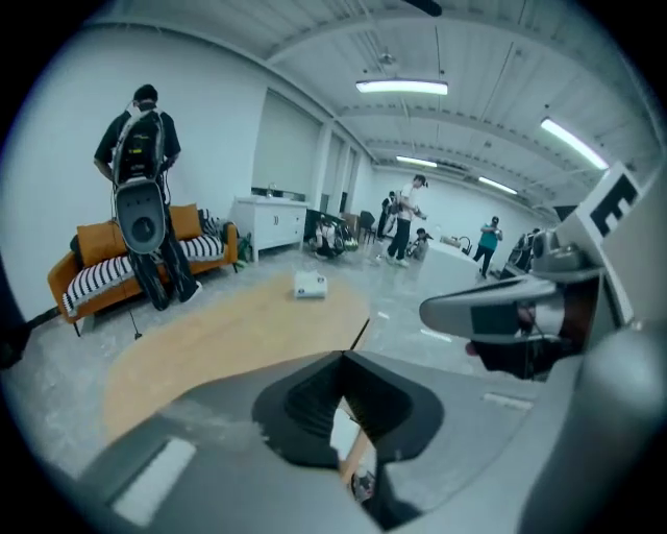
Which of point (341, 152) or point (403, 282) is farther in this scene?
point (341, 152)

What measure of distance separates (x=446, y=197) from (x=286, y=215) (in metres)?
4.49

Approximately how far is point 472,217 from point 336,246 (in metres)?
4.40

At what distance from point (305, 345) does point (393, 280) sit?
183.9 cm

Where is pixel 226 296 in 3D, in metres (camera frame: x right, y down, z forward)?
(-0.948, 0.208, 1.168)

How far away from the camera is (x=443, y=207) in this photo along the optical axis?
3932 mm

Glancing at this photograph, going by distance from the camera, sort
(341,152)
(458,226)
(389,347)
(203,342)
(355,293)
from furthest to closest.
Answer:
(458,226)
(341,152)
(389,347)
(355,293)
(203,342)

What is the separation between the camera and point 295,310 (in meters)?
0.55

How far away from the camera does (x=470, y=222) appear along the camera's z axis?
3694mm

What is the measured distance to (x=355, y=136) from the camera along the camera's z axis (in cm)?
300.0

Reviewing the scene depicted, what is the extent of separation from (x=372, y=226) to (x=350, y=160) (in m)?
1.94

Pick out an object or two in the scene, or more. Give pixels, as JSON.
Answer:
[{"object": "sofa", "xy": [94, 272]}]

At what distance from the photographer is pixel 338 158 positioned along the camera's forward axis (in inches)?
129.22

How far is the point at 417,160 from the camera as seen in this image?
3.22m

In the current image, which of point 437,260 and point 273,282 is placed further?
point 437,260

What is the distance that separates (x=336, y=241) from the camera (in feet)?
6.79

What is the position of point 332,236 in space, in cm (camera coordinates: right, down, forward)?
(-6.9, -48.9, 209.6)

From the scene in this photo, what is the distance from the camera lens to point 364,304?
66.2 centimetres
